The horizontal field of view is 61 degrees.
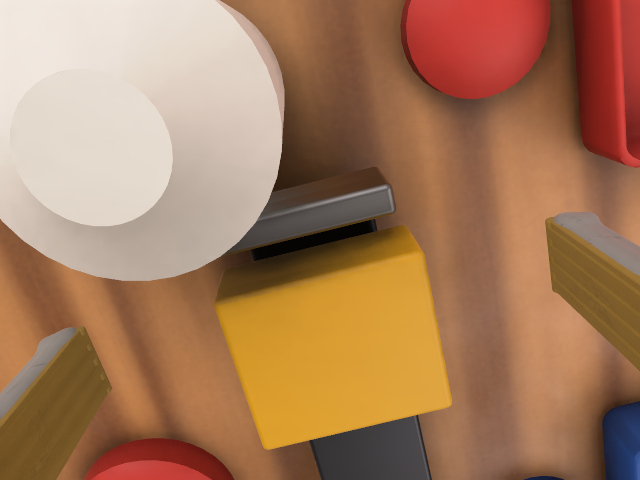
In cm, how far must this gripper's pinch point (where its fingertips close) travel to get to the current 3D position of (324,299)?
1.7

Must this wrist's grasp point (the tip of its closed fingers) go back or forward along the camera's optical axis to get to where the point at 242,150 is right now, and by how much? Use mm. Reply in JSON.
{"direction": "back", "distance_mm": 63}

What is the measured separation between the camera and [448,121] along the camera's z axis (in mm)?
199

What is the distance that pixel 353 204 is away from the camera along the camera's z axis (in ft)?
0.525

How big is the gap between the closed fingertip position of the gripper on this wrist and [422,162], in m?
0.071

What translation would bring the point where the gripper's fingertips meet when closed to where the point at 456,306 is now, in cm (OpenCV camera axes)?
(5.7, 0.7, 5.4)

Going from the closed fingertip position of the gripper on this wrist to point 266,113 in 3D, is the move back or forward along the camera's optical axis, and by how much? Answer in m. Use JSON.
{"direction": "back", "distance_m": 0.061}

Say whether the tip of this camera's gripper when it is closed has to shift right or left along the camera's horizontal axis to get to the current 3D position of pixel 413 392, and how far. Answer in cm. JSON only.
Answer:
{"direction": "right", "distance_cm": 3.0}

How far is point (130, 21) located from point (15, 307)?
160mm

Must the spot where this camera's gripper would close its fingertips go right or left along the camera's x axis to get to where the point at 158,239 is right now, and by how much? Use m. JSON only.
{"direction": "left", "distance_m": 0.032}

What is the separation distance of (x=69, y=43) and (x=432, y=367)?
0.419ft

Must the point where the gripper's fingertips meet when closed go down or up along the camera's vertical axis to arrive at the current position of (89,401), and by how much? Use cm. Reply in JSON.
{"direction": "down", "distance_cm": 2.8}

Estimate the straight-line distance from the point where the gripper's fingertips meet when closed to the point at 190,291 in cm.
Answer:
6.8

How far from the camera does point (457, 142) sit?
20.2 cm

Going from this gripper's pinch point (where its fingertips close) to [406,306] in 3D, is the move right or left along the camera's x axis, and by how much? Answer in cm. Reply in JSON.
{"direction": "right", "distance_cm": 2.6}

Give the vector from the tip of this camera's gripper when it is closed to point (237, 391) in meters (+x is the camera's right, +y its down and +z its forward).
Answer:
(-0.035, 0.044, 0.062)

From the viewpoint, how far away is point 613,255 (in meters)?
0.131

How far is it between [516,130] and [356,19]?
0.071 metres

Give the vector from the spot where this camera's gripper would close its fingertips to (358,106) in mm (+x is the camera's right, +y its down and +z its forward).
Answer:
(15, -69, 24)

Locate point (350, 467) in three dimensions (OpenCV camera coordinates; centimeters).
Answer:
(1.2, 9.3, 22.2)
